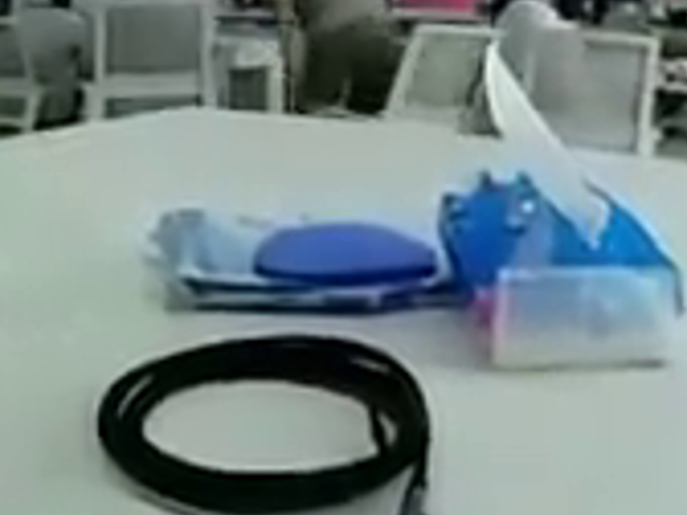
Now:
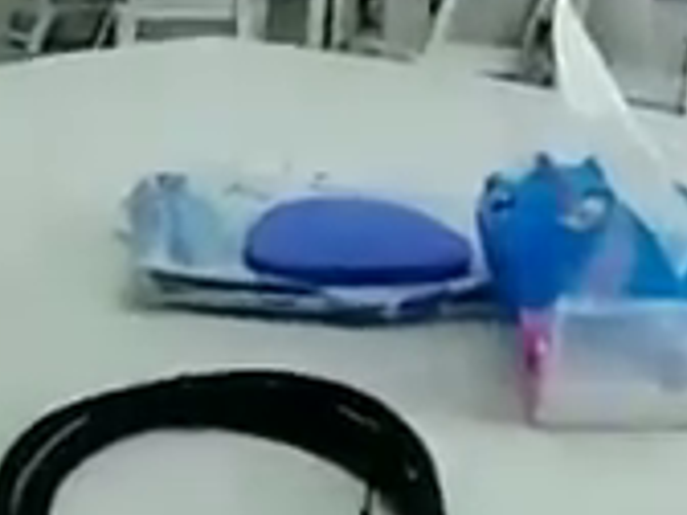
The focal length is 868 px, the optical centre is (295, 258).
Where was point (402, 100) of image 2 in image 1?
[377, 150]
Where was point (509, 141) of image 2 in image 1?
[460, 168]
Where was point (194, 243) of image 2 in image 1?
[215, 257]
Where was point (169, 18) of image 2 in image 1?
[137, 95]
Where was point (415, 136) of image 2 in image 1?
[390, 178]
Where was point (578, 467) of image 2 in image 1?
[528, 392]
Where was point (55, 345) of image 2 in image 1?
[117, 336]
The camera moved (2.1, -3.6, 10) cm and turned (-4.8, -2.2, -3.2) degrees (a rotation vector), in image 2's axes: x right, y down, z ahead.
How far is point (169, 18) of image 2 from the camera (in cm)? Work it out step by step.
In image 1: (137, 95)
Lens distortion: too large to triangulate
Estimated depth: about 340.9 cm
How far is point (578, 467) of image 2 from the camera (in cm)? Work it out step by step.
In image 1: (528, 392)
Lens distortion: too large to triangulate
Estimated depth: about 27.4 cm
